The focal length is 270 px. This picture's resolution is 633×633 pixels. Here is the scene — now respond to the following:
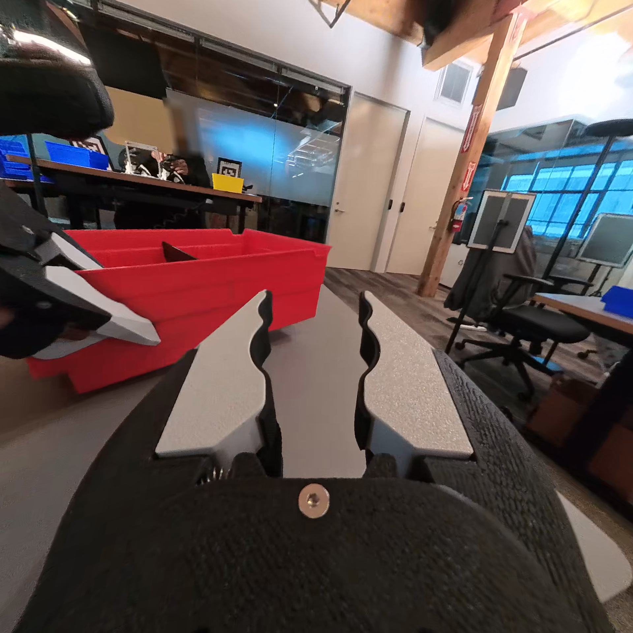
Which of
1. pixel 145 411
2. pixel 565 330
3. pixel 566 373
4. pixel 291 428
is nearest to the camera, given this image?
pixel 145 411

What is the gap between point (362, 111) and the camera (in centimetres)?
369.1

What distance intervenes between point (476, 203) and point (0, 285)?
5276 mm

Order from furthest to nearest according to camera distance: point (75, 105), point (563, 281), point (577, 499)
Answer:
point (563, 281)
point (577, 499)
point (75, 105)

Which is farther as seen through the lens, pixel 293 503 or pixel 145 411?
pixel 145 411

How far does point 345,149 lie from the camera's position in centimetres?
381.2

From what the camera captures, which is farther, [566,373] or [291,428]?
[566,373]

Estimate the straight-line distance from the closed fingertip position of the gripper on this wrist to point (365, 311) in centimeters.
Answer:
4.2

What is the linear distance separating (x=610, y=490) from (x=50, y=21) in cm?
255.1

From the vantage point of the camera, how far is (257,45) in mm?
3040

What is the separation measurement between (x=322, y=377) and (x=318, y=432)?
80 mm

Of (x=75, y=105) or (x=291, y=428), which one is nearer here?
(x=75, y=105)

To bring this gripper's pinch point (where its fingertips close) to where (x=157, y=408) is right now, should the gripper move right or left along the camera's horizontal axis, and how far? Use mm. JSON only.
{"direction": "left", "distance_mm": 43}

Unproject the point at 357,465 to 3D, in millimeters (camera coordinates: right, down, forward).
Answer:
(31, 112, 200)

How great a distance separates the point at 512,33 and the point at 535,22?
136.2cm

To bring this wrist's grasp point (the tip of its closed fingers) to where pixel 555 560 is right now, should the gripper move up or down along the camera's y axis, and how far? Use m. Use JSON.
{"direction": "down", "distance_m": 0.055}

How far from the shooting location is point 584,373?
2080mm

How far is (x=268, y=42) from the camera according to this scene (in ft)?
10.03

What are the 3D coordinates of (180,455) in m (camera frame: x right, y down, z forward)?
(-0.032, 0.032, 0.062)

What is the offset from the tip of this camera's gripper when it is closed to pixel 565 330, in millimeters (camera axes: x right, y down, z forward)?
(1399, 94, 1338)

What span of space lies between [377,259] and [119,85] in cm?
386.4

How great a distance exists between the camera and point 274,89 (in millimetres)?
3327

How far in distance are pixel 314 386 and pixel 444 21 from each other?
16.245 feet

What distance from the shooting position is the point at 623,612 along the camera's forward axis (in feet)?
2.34

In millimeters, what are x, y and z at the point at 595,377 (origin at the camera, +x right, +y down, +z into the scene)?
(2140, 471, 2036)

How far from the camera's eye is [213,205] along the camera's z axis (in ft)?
5.39

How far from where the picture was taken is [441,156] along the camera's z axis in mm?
4274
